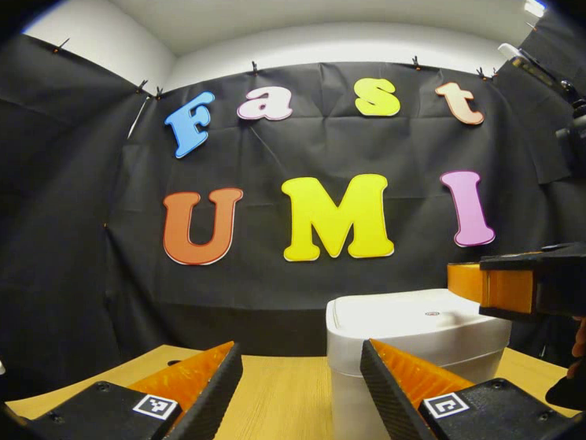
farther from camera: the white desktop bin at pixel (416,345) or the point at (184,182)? the point at (184,182)
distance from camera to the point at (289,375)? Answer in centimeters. 51.3 cm
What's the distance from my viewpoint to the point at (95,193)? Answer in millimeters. 709 mm
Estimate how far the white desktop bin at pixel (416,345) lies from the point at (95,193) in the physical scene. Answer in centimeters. 101.8 cm
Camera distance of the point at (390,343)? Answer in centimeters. 15.8 cm
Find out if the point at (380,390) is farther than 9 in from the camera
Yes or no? no
